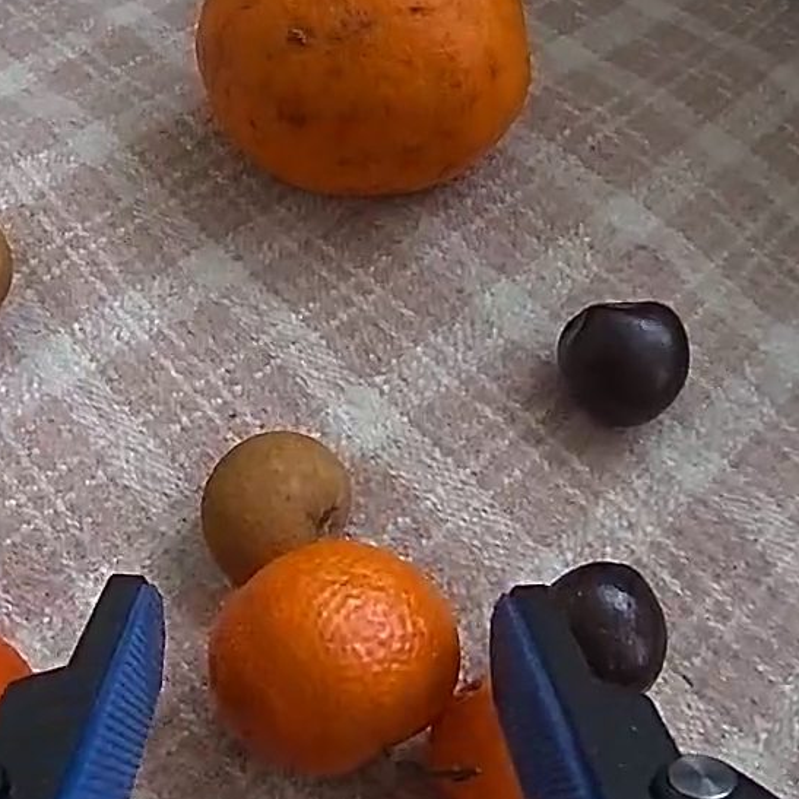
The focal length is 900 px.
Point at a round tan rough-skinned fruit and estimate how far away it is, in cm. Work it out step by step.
Location: (273, 504)
Opposite edges: (200, 533), (342, 461)
Size in pixels = √((342 - 200)² + (533 - 461)²) = 159 px
True size ≈ 2.6 cm
Distance = focal length × true size / size in pixels = 900 × 2.6 / 159 = 14.7 cm
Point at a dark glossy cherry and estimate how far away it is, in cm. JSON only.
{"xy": [617, 622], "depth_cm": 13.0}
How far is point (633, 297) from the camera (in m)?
0.18
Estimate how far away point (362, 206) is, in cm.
20.0
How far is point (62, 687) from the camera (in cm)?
9.2
